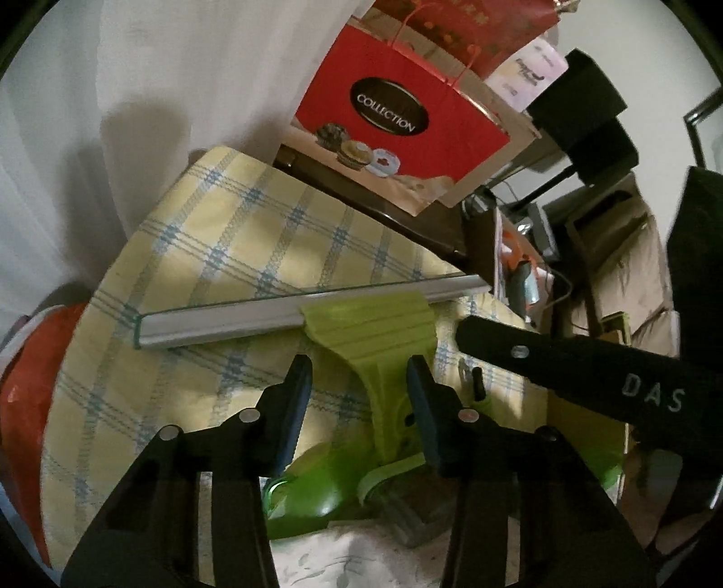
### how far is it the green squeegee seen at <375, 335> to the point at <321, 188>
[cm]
The distance is about 36.9 centimetres.

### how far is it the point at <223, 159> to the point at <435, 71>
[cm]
The distance is about 30.9 centimetres.

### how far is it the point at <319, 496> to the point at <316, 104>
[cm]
The distance is about 43.4 centimetres.

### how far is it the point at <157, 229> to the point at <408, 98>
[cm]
The distance is about 34.1 centimetres.

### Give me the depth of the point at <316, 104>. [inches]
Estimated at 13.1 inches.

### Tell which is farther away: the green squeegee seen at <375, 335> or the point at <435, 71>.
The point at <435, 71> is the more distant one.

